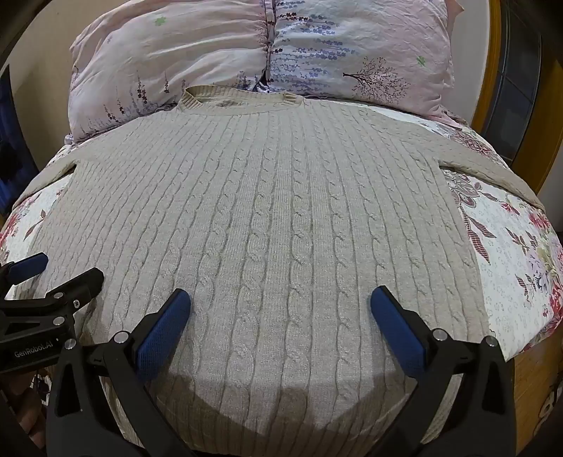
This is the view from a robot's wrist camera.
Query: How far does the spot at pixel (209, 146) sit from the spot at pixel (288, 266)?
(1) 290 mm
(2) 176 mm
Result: 2
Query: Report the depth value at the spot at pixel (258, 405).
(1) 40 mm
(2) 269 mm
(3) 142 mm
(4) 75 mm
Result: 4
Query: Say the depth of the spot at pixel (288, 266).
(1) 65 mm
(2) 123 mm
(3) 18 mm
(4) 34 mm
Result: 2
